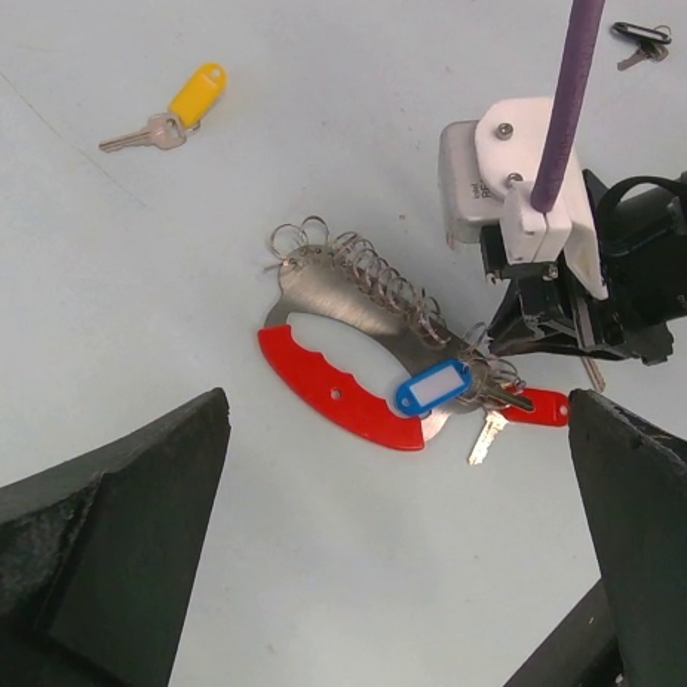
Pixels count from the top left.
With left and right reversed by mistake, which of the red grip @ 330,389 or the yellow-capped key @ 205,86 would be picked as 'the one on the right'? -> the yellow-capped key
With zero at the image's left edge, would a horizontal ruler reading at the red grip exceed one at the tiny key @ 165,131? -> yes
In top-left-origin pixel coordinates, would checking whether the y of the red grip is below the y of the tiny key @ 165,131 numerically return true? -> no
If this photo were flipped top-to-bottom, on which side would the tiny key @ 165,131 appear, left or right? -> left
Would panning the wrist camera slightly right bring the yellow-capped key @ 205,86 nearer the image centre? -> no
